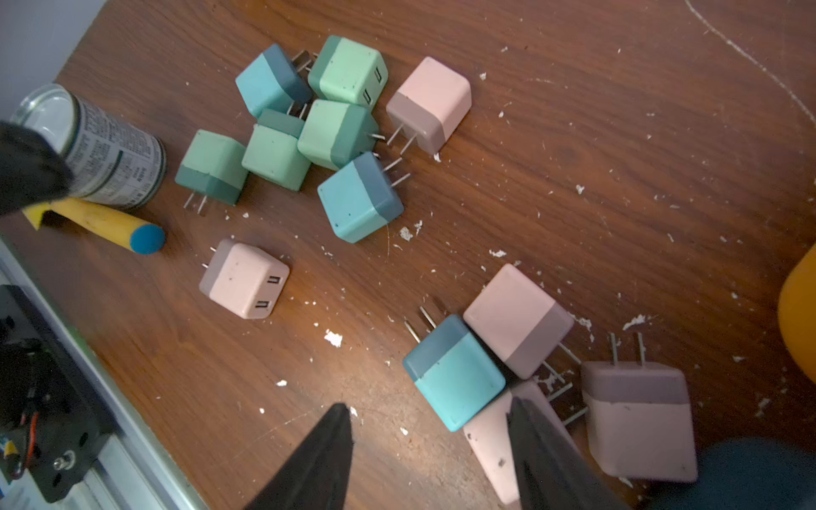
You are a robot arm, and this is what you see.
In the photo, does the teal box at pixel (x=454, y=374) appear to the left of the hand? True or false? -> False
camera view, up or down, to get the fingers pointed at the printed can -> Up
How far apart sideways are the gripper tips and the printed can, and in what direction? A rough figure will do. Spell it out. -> Left by twenty-six centimetres
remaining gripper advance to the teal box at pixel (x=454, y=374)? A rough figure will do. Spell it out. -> Five centimetres
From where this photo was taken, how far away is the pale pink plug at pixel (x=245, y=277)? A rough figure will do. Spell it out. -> Twenty-one centimetres
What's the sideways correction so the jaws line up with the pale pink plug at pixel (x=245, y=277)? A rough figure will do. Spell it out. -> Left by thirteen centimetres
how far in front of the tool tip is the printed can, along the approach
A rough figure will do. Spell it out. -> Nineteen centimetres
